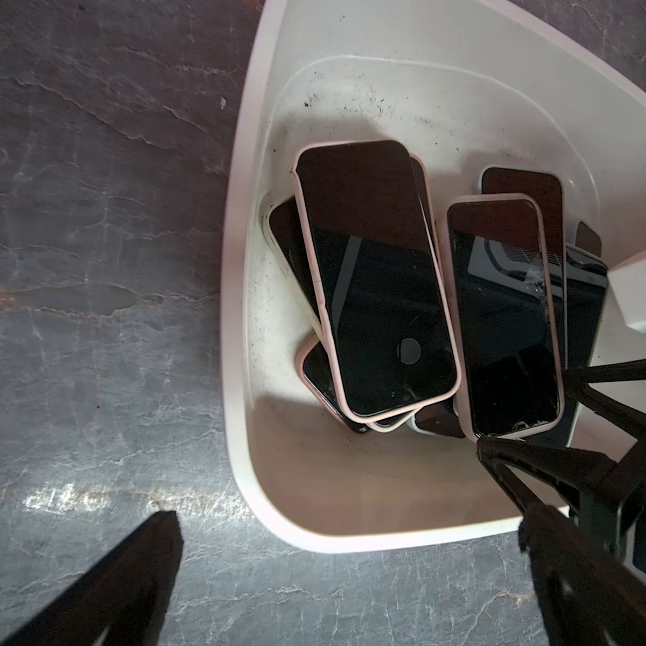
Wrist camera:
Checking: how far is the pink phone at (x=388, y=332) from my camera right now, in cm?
20.7
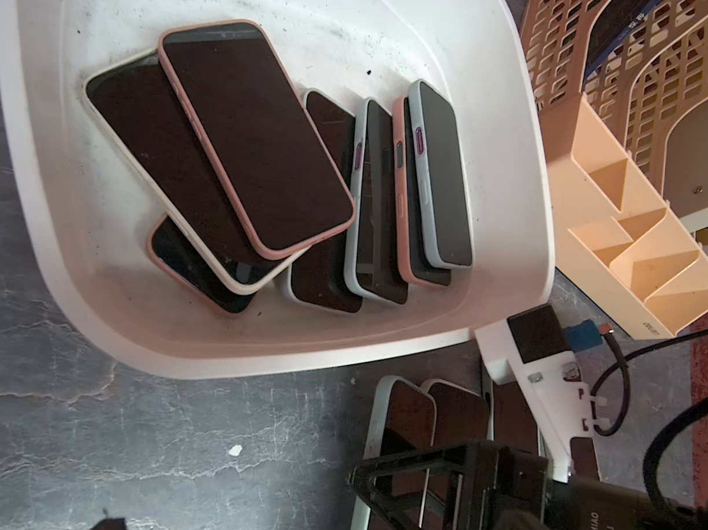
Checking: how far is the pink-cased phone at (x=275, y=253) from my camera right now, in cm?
22.7
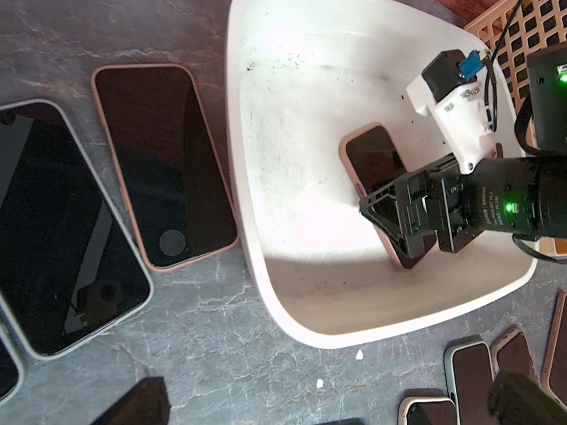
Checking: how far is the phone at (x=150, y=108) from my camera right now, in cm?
26.7
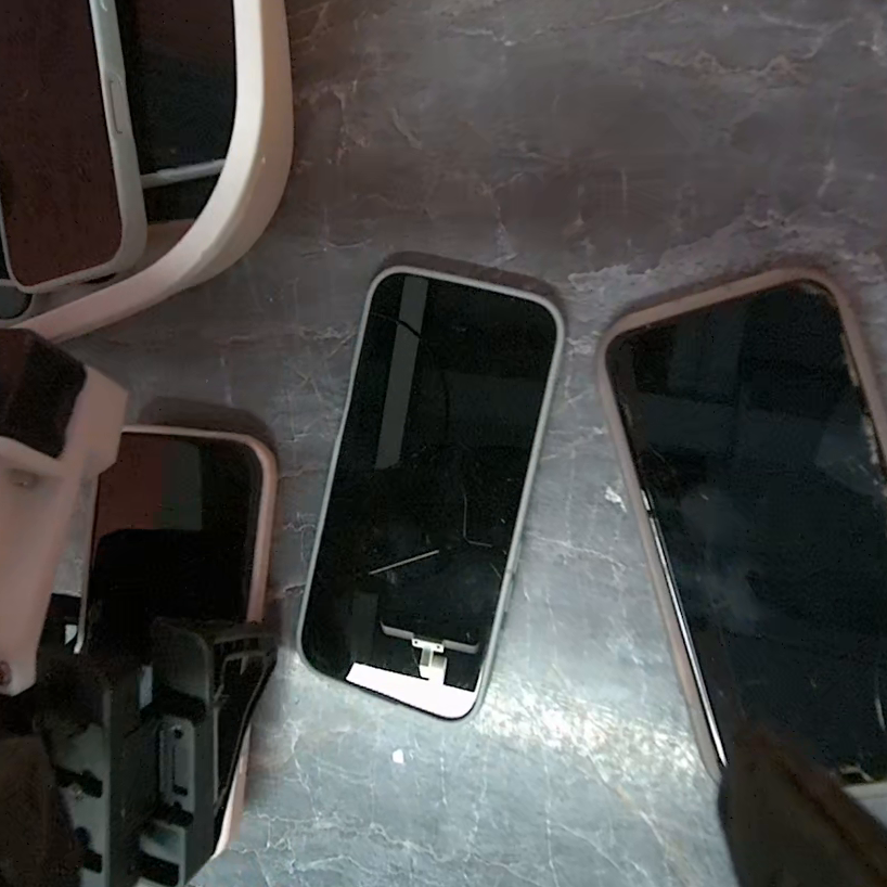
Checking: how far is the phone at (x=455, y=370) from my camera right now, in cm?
27.1
